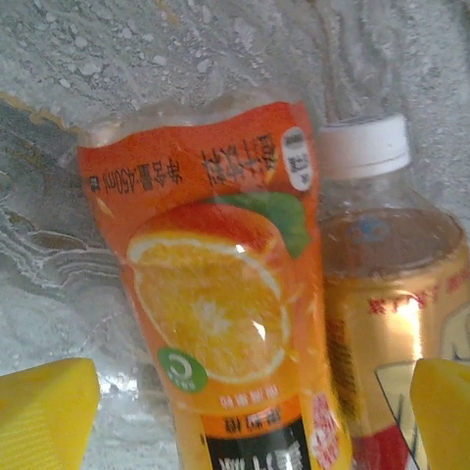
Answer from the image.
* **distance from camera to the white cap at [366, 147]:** 12.2 centimetres
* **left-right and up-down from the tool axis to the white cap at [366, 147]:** 3.6 centimetres to the right and 4.4 centimetres up
